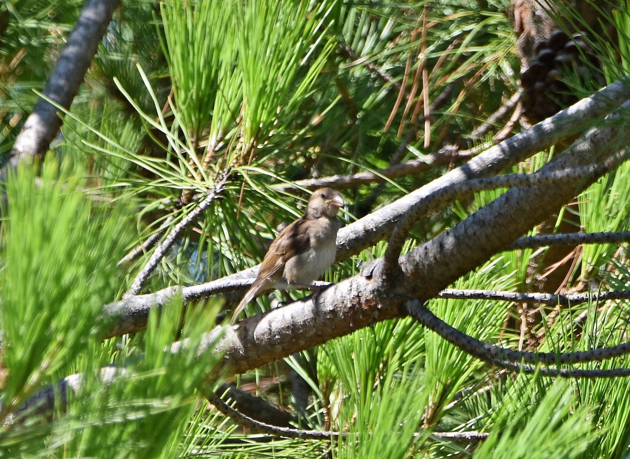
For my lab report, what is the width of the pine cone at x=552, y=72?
I'd estimate 2.8 in.
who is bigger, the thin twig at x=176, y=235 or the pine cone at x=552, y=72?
The thin twig is bigger.
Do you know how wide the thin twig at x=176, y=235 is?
I'd put it at 0.3 in.
